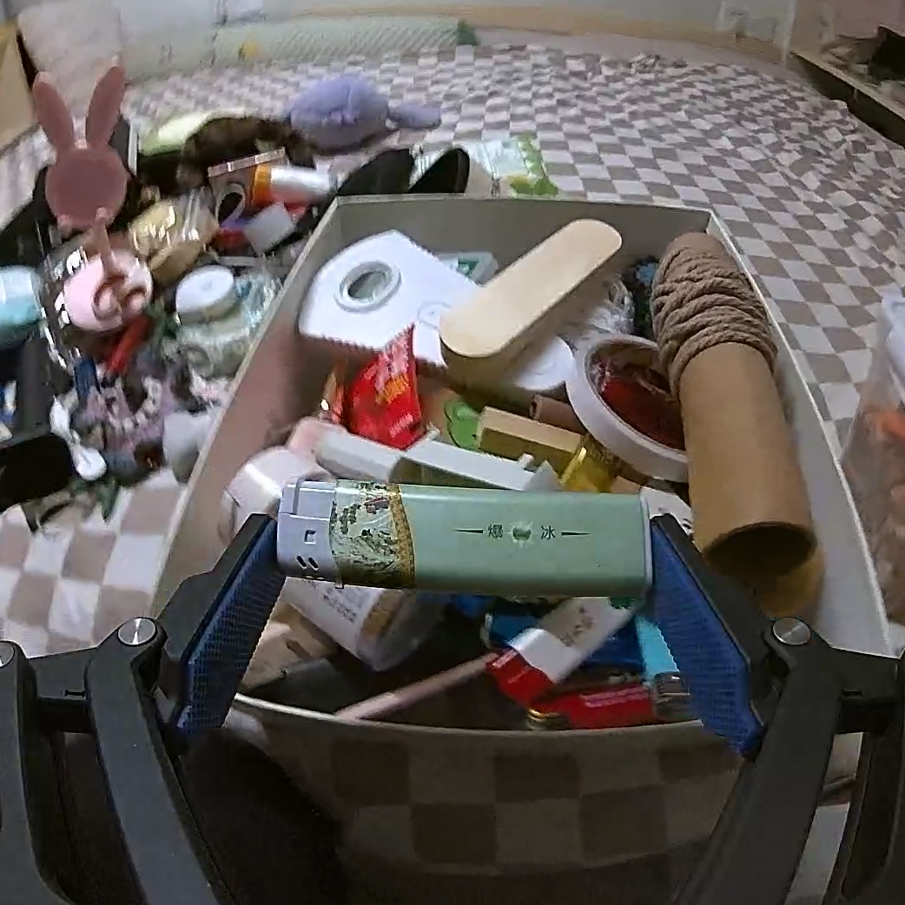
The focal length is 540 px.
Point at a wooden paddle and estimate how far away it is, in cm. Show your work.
Pixel: (532, 287)
Opposite edges: (509, 266), (559, 334)
Size in pixels = sqrt((559 - 509)^2 + (334 - 266)^2) = 84 px
Physical size ≈ 4.3 cm
Distance = focal length * physical size / size in pixels = 540 * 4.3 / 84 = 27.6 cm
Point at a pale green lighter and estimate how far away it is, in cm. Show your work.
Pixel: (465, 537)
Opposite edges: (460, 592), (466, 487)
Size in pixels = sqrt((466 - 460)^2 + (592 - 487)^2) = 105 px
Physical size ≈ 2.1 cm
Distance = focal length * physical size / size in pixels = 540 * 2.1 / 105 = 10.8 cm
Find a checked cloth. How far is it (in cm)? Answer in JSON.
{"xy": [50, 564], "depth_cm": 25.2}
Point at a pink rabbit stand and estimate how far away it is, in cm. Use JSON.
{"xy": [83, 174], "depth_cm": 31.6}
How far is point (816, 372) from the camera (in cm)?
36.6
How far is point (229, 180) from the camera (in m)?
0.496
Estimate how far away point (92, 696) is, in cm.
5.3
